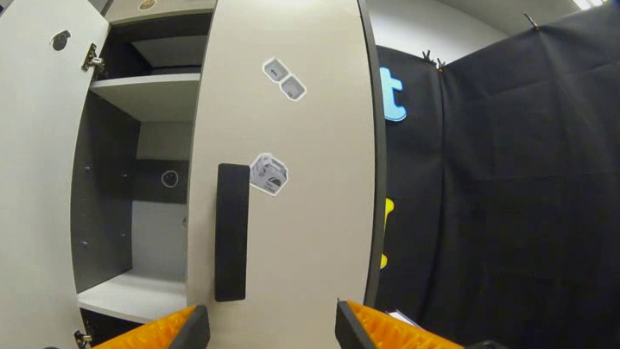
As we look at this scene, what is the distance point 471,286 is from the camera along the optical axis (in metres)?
0.892

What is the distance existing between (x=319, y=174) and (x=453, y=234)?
944mm

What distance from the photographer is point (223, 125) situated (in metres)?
0.309

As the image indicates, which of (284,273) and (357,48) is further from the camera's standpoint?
(357,48)

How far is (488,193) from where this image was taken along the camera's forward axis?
0.908m

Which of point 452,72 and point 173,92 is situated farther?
point 452,72

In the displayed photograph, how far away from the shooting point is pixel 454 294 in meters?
0.959

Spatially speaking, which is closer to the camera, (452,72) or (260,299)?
(260,299)

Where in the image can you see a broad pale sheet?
(10,192)

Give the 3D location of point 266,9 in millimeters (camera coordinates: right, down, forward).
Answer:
(-57, -296, 359)

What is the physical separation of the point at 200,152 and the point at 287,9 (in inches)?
11.98

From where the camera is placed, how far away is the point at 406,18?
1.317 m

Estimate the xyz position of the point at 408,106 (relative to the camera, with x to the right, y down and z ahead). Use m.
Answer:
(0.432, -0.330, 1.110)

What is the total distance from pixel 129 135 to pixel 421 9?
72.85 inches

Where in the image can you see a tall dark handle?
(231, 231)

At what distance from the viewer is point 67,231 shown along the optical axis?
0.311 meters

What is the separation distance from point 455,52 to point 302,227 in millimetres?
1650

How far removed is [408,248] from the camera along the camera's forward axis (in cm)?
106.0

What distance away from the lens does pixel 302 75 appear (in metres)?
0.363
